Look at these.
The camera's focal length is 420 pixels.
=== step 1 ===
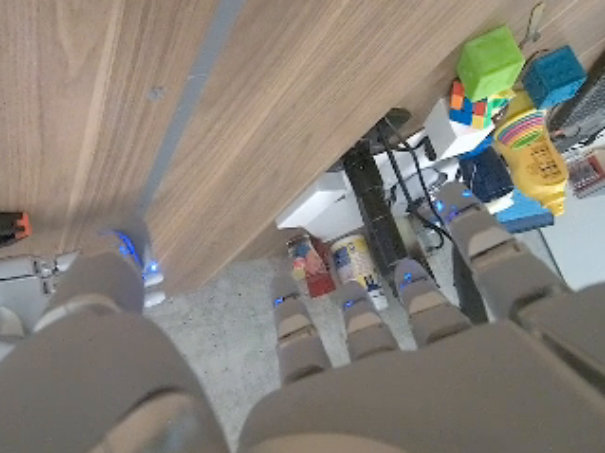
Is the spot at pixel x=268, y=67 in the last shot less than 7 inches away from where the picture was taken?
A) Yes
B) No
B
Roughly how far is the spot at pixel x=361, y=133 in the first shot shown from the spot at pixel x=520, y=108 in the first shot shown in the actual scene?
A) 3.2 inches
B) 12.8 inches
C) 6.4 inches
B
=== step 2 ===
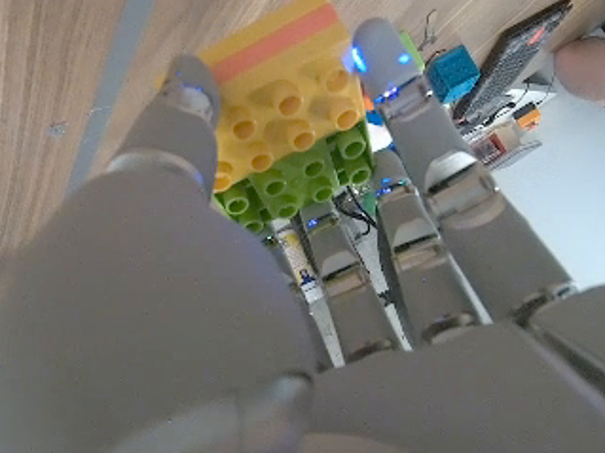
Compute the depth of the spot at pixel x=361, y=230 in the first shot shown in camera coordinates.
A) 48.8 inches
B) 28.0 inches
A
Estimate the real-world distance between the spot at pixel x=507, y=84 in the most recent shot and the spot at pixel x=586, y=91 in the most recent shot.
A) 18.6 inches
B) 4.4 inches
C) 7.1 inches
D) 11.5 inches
C
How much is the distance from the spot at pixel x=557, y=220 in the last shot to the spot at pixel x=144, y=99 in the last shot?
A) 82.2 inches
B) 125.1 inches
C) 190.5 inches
A
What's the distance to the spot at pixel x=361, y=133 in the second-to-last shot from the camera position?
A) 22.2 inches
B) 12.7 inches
A
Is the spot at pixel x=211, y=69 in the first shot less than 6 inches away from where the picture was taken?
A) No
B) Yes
A
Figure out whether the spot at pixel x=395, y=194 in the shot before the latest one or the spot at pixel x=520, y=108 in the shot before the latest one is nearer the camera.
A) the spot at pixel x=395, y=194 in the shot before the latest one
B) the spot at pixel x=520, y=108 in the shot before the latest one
B
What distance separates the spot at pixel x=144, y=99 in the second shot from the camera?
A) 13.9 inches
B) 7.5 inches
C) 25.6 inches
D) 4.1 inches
A
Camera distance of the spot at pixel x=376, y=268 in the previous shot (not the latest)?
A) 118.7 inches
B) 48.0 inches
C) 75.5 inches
B
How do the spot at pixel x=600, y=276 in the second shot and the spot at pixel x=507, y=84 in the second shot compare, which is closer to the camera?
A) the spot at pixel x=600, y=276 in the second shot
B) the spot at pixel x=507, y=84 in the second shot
B
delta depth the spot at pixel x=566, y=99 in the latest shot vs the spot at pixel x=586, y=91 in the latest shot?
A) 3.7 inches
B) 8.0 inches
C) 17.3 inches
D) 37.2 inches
D
